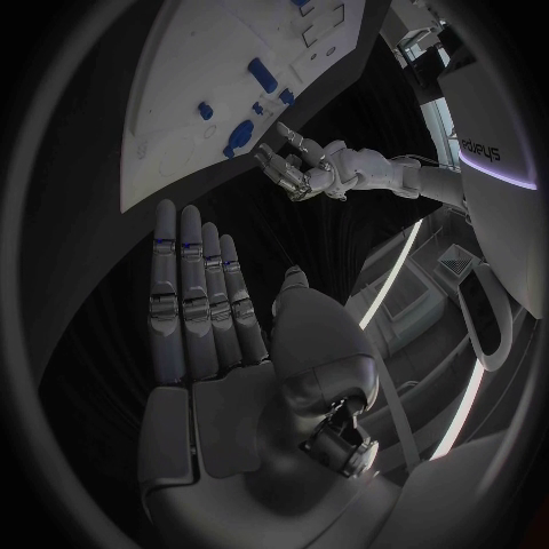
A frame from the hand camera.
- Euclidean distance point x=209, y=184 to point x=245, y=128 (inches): 7.3
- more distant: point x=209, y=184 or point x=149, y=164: point x=209, y=184
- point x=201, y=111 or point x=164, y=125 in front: point x=164, y=125
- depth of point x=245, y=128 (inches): 9.7
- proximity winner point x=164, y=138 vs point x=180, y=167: point x=164, y=138
